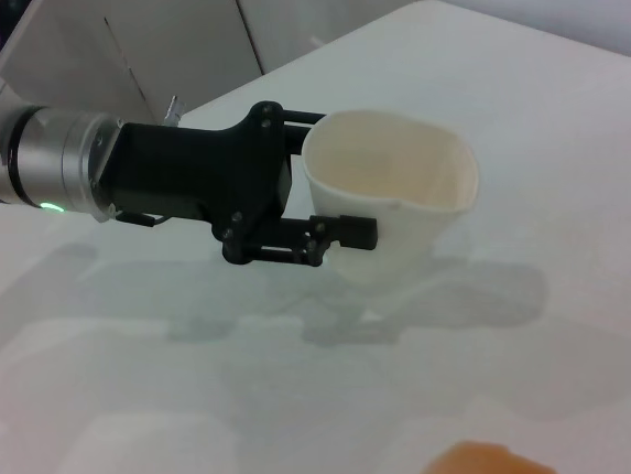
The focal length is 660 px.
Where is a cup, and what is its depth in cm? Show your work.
Pixel: (394, 169)
Opposite edges: (377, 112), (413, 259)
Size in pixels = √((413 - 377)² + (259 - 112)²) = 151 px
Actual size ≈ 7.7 cm
Depth = focal length · actual size / size in pixels = 660 · 7.7 / 151 = 33.7 cm
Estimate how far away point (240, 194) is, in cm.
31.1
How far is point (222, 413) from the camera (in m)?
0.376
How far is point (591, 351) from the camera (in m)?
0.338
